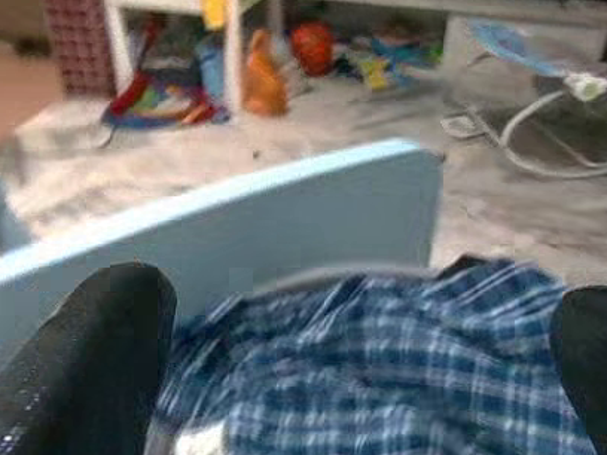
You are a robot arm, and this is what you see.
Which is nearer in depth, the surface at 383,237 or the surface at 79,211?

surface at 383,237

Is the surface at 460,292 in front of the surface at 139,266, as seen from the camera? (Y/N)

N.

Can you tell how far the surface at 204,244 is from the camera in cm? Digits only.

40.5

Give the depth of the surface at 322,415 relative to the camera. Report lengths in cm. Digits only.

28.9

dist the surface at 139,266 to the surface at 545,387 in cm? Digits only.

23.4

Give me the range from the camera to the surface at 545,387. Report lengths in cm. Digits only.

27.3

